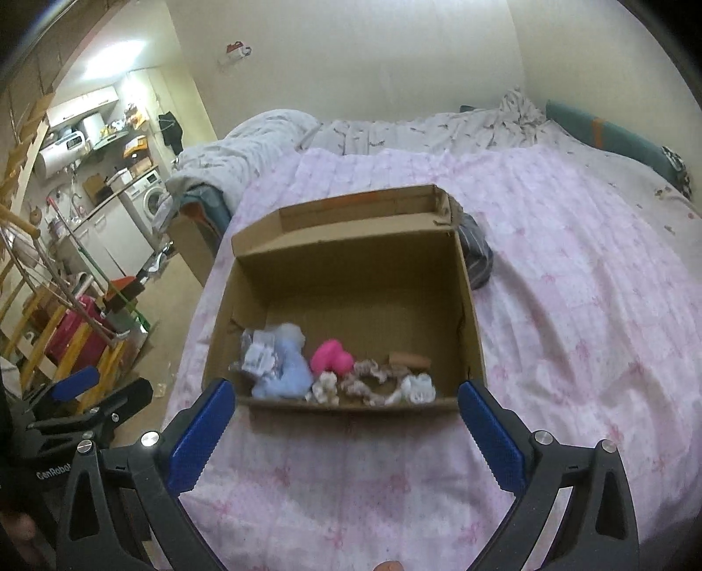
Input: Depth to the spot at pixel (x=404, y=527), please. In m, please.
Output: Looks like 0.191 m.
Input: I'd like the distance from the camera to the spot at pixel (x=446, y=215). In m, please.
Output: Estimated at 0.322 m.
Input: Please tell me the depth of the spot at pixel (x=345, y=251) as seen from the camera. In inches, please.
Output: About 12.8 in from the camera.
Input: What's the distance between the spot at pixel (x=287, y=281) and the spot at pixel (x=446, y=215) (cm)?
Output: It's about 24.0 cm.
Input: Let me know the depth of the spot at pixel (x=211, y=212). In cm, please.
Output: Roughly 56.6 cm from the viewpoint.
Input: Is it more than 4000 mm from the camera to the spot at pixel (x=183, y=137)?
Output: No.
